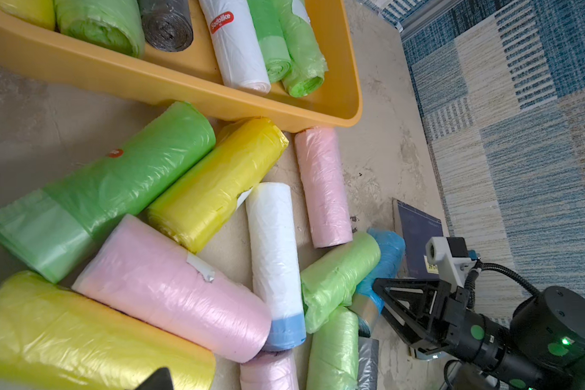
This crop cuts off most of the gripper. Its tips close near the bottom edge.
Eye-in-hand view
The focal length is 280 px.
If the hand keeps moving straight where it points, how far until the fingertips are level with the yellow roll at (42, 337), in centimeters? 3.8 cm.
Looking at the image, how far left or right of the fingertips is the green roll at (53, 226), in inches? Left 5.7 in.
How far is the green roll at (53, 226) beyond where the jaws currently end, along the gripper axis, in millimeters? 75 mm.
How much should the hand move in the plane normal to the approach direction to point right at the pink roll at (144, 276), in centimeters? Left 10.5 cm and down 2.1 cm.
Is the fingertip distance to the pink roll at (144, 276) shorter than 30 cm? Yes.
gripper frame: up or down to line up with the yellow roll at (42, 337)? Down.
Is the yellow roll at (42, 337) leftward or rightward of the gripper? Left.
